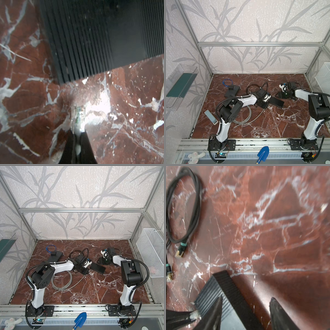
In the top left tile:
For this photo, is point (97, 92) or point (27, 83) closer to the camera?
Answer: point (27, 83)
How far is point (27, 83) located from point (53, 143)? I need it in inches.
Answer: 2.4
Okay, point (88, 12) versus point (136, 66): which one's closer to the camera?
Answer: point (88, 12)
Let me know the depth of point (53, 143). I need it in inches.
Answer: 3.6
